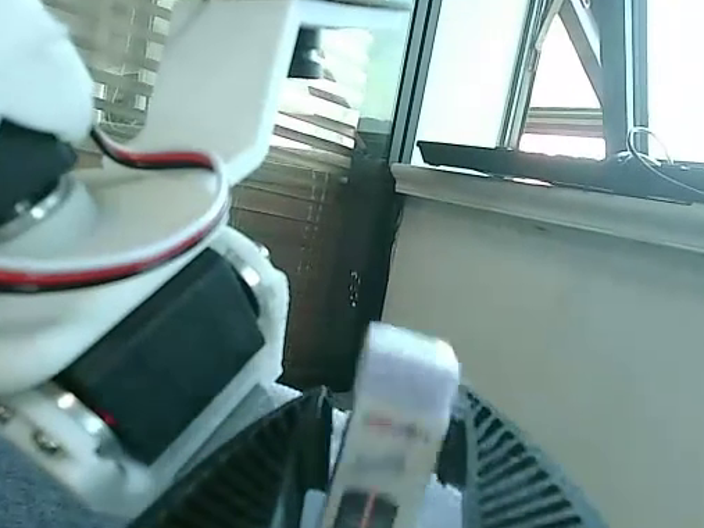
depth to the small white block at [382, 488] (inches):
4.4
Euclidean the point at [493, 487]–the small white block at [382, 488] (inches):
0.9
the point at [642, 238] range from camera (inches):
18.1
direct distance the point at [118, 474]–the point at [642, 238] (inches):
17.5
